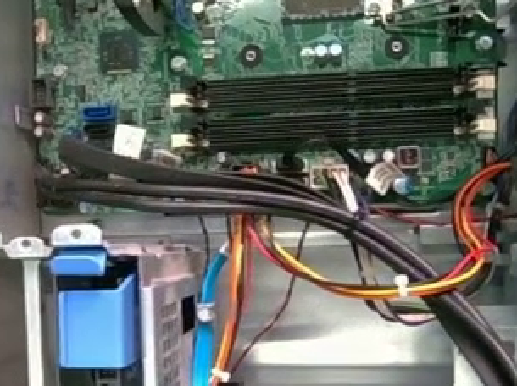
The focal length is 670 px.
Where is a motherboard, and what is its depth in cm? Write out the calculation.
Location: (278, 14)
Endpoints: (34, 29), (494, 29)
Apparent span = 494 − 34 = 460 px
Real span ≈ 24.2 cm
Distance = focal length × real span ÷ apparent span = 670 × 24.2 ÷ 460 = 35.2 cm
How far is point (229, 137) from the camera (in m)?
0.350
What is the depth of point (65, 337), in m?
0.224
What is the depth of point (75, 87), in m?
0.366
